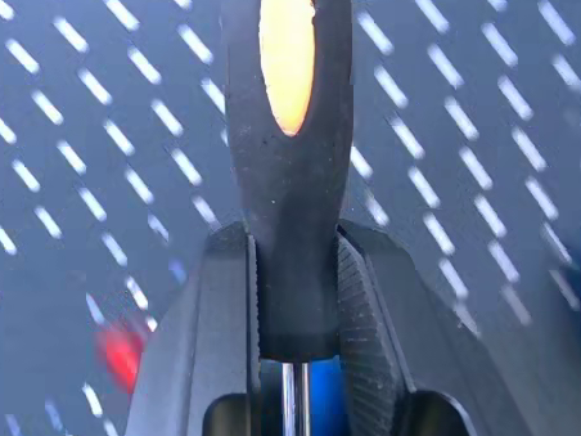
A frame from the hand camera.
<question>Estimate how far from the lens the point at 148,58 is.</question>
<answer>16.1 centimeters</answer>
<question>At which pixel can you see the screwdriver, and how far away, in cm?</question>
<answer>287,111, 7.9 centimeters</answer>
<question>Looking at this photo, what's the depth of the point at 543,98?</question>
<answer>16.6 centimeters</answer>
